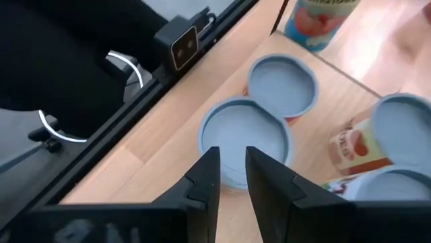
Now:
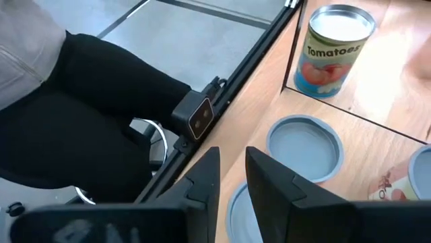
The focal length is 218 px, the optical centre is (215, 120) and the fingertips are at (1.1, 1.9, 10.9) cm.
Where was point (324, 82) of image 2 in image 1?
[315, 33]
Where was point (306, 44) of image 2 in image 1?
out of view
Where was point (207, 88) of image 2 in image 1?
[196, 18]
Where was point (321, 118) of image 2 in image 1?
[304, 62]
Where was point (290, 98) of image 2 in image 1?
[278, 42]
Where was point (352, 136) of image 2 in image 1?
[329, 85]
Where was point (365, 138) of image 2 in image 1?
[339, 89]
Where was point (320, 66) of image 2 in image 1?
[314, 14]
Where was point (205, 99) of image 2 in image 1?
[191, 27]
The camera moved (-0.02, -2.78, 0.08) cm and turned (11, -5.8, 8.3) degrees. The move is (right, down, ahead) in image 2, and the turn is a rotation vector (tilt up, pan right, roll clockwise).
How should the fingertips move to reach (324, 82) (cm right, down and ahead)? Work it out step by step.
Same point in image 1: (315, 33)
Lens distortion: small
Corrected for the turn = (315, 33) rotated by (-11, 5.8, -8.3) degrees = (325, 61)
Parallax in y = 61 - 82 = -21 px
Pixels from centre = 61 - 120 = -59 px
Depth = (focal length * move down - pixels from centre * move ahead) / parallax = (218 * (-2.78) - (-59) * 0.08) / (-21) = (-606.04 - (-4.72)) / (-21) = -601.32 / (-21) = 28.6 cm
Right of the camera: about 14.5 cm
Down from the camera: about -5.0 cm
Offset = (right, down, depth) - fingertips = (14.5, -5.0, 28.6) - (1.1, 1.9, 10.9) = (13.4, -6.9, 17.7) cm
If I closed now, would that point be between the fingertips? no
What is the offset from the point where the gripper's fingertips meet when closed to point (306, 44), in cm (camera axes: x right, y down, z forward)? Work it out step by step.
Same point in image 1: out of view, so can't triangulate
Estimated depth: about 26.1 cm
Right of the camera = (x - centre x) * depth / focal length = (306 - 215) * 26.1 / 218 = 10.9 cm
Down from the camera = (y - centre y) * depth / focal length = (44 - 120) * 26.1 / 218 = -9.1 cm
Offset = (right, down, depth) - fingertips = (10.9, -9.1, 26.1) - (1.1, 1.9, 10.9) = (9.8, -11.0, 15.2) cm
If I closed now, would that point be between the fingertips? no
